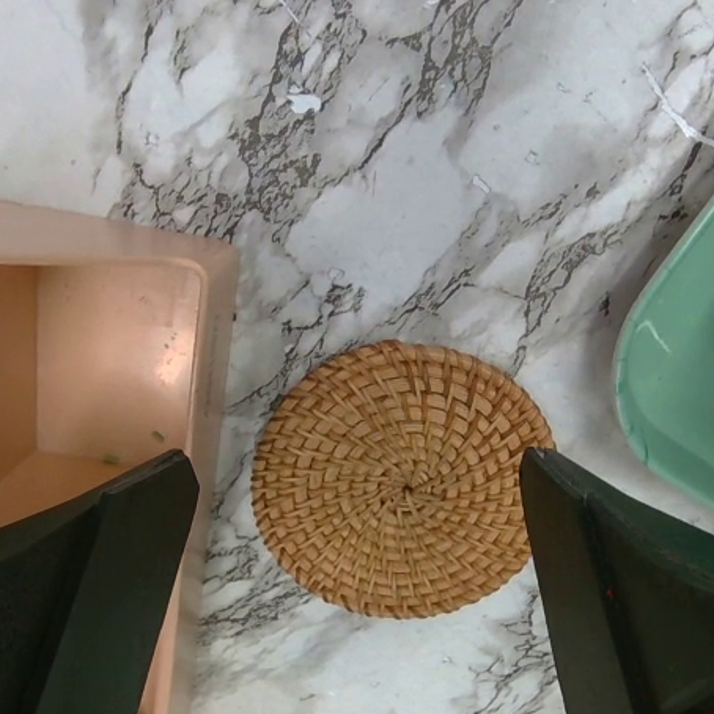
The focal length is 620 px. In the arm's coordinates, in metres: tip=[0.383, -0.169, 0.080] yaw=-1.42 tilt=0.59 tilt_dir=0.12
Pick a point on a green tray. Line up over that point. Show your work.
Green tray: at (700, 423)
Going straight down, the gripper lands at: (359, 394)
Error right in the image: about 0.118 m
Error up in the image: about -0.012 m
Image right, in the arm's axes = (cos(yaw), sin(yaw)) = (cos(-1.42), sin(-1.42)) = (0.150, -0.989)
Image up, in the arm's axes = (-sin(yaw), cos(yaw)) = (0.989, 0.150)
Move = error right * image right + error up * image up = 0.118 * (0.150, -0.989) + (-0.012) * (0.989, 0.150) = (0.006, -0.119) m
Target = tip + move = (0.383, -0.169) + (0.006, -0.119) = (0.389, -0.288) m
Distance to move = sqrt(0.006^2 + (-0.119)^2) = 0.119 m
Lined up to begin with (within 0.02 m)? 0.119 >= 0.02, so no
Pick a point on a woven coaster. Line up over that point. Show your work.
Woven coaster: at (386, 486)
Going straight down, the gripper lands at: (359, 394)
Error right in the image: about 0.008 m
Error up in the image: about -0.034 m
Image right, in the arm's axes = (cos(yaw), sin(yaw)) = (cos(-1.42), sin(-1.42)) = (0.150, -0.989)
Image up, in the arm's axes = (-sin(yaw), cos(yaw)) = (0.989, 0.150)
Move = error right * image right + error up * image up = 0.008 * (0.150, -0.989) + (-0.034) * (0.989, 0.150) = (-0.032, -0.013) m
Target = tip + move = (0.383, -0.169) + (-0.032, -0.013) = (0.351, -0.182) m
Distance to move = sqrt((-0.032)^2 + (-0.013)^2) = 0.035 m
Lined up to begin with (within 0.02 m)? 0.035 >= 0.02, so no
